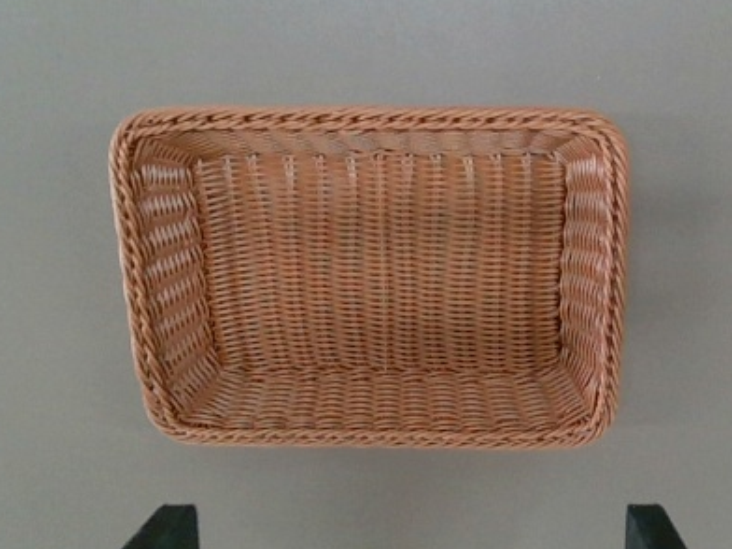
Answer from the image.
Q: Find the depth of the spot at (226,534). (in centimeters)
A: 64.4 cm
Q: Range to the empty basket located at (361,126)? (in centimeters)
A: 46.8 cm
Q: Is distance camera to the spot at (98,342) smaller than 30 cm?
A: no
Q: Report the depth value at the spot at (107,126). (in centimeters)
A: 55.4 cm
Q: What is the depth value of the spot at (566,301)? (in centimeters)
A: 53.3 cm
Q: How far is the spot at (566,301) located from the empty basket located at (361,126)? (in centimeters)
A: 20.3 cm
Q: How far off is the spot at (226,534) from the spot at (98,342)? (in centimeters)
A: 19.6 cm
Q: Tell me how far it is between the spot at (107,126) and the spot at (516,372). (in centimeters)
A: 35.9 cm
